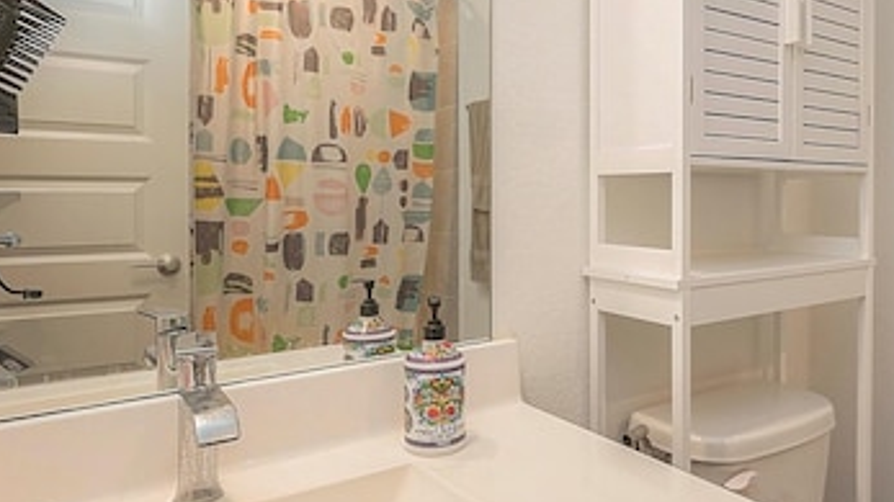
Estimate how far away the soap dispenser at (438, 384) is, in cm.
80.4
